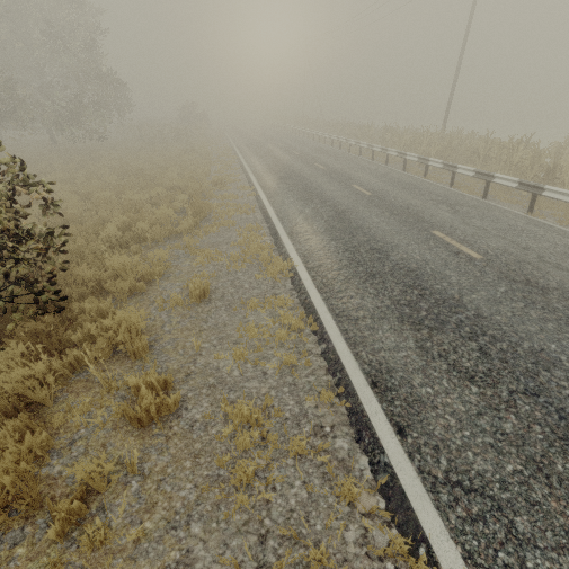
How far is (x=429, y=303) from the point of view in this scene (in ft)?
19.2

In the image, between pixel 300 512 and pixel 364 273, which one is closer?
pixel 300 512

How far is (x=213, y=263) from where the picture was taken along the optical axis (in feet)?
26.1

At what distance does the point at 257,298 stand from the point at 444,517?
4.32 m

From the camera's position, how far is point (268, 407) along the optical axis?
4.17 meters

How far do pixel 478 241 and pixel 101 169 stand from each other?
17.6 metres

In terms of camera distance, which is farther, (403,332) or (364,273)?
(364,273)

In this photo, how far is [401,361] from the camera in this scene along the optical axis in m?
4.62

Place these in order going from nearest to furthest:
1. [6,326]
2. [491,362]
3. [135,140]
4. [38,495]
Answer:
[38,495] < [491,362] < [6,326] < [135,140]

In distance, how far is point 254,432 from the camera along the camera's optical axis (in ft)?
12.4

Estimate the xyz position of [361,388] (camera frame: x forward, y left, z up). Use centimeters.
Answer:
(424, -89, -121)

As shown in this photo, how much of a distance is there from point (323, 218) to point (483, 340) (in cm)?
615

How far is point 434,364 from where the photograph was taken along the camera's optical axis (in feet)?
14.9

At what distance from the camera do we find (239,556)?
2.81 meters

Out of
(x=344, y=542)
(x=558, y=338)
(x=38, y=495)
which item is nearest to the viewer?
(x=344, y=542)

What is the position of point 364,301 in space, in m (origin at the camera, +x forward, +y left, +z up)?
(5.99, -1.31, -0.27)

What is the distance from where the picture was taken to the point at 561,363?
14.7ft

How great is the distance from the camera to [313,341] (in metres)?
5.26

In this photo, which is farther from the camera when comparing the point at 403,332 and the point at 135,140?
the point at 135,140
